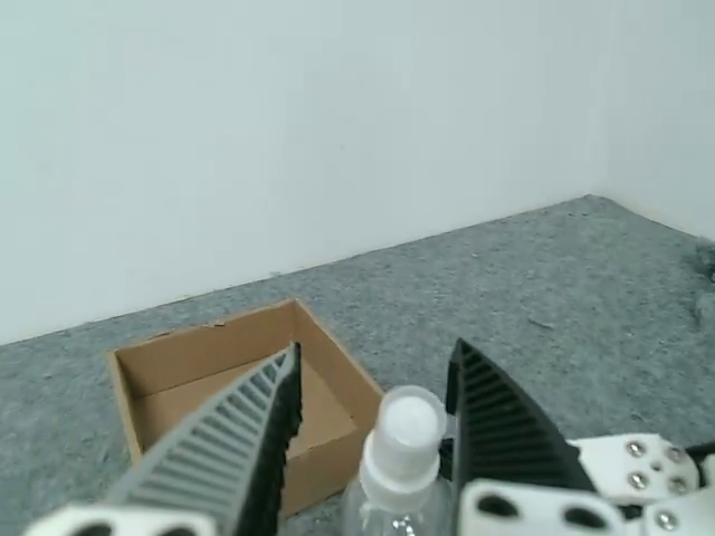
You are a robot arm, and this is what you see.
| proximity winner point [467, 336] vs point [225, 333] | Point [225, 333] |
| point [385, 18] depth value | 535mm |
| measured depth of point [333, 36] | 515mm |
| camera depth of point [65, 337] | 480mm |
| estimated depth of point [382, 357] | 460mm |
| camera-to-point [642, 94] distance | 734mm |
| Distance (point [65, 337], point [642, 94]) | 802mm |
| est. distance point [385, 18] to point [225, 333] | 367mm |
